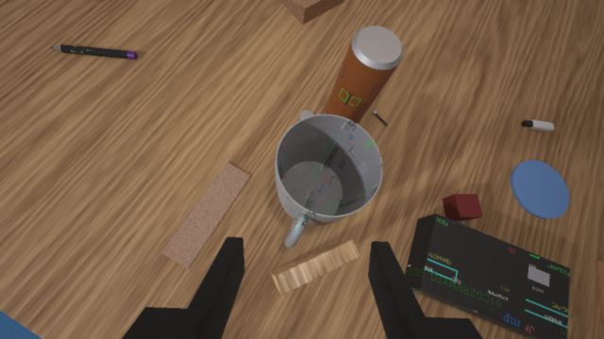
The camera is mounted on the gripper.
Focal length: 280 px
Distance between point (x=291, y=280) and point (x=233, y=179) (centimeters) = 16.8
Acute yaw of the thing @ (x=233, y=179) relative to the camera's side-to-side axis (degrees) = 61
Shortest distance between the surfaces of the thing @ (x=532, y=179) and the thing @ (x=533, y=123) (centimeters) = 5.2
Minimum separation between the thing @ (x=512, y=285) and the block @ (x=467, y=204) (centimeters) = 1.3
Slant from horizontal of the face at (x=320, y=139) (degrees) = 86
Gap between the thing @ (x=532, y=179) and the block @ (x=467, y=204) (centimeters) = 7.9
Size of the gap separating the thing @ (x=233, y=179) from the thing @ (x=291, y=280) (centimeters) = 8.0
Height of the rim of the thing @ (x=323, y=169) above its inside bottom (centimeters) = 10.5
